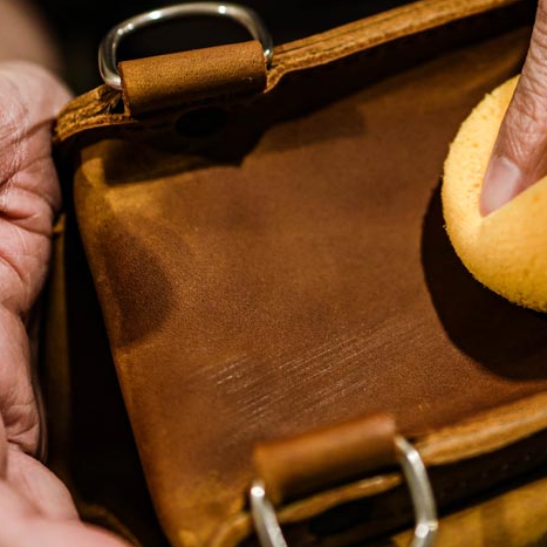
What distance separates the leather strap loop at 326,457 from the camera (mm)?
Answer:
258 mm
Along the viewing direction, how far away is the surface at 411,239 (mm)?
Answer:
313 mm
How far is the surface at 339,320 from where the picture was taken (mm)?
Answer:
299 mm
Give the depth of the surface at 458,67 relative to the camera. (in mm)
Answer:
338 mm
